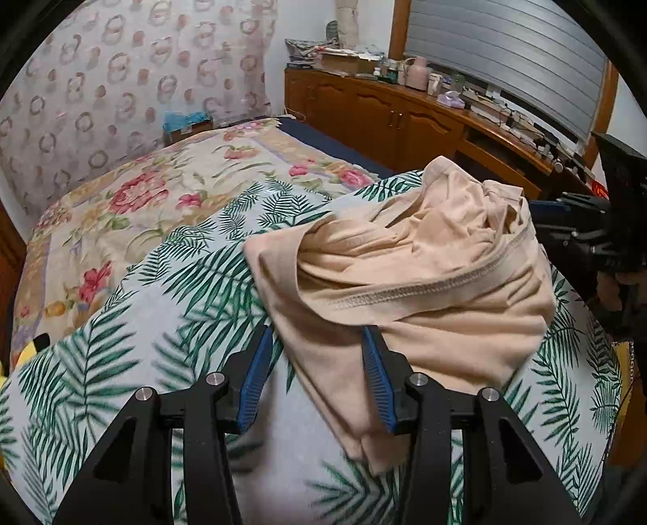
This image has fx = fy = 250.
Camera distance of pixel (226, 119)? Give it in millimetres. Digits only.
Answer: 1523
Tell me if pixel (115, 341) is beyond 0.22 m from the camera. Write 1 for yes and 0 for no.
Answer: 0
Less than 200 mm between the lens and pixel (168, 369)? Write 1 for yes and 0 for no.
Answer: 1
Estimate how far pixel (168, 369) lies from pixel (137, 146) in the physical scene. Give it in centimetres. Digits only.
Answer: 185.0
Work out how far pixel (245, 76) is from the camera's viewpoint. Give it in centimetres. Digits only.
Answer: 135.8
